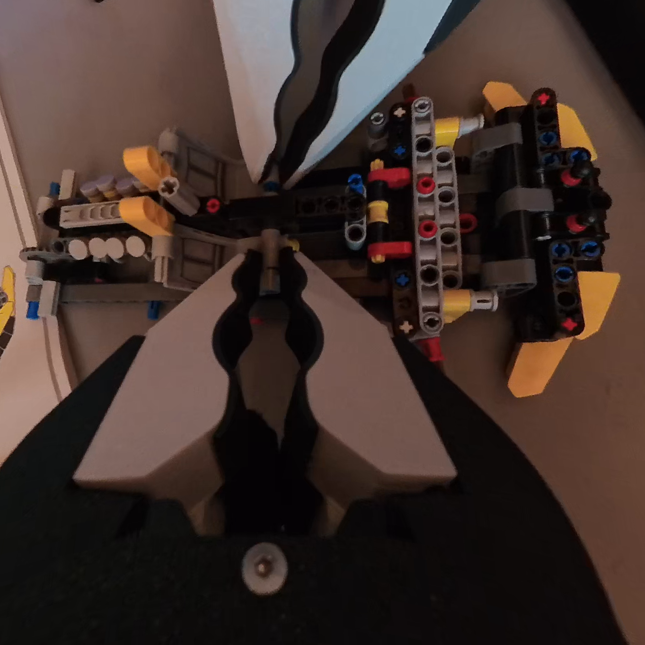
[request] the depth at the spot at pixel (171, 67) (centimetres)? Leave out the unit.
[reply] 18.6
[request] Guess how far the spot at pixel (432, 270) is from the lens. (Unit: centimetres) Leave out the unit.
[reply] 13.2
[request] what's the gap in depth from the spot at pixel (234, 75) to the spot at pixel (623, 630)
(Unit: centimetres) Leave out the unit.
[reply] 2.9
[request] How far is the spot at pixel (337, 401) from me, looking through this camera (centimetres)? Leave out the unit.
[reply] 8.1
[request] Say the depth of the spot at pixel (348, 251). (Unit: centimetres) Leave out the unit.
[reply] 14.9
[request] How much distance separates the camera from the spot at pixel (601, 235) (centimetres)? Leave out the unit.
[reply] 13.2
[request] I'm wondering how far the spot at pixel (234, 75) is from the spot at pixel (601, 235). (Unit: centimetres) Leave out the unit.
[reply] 12.4
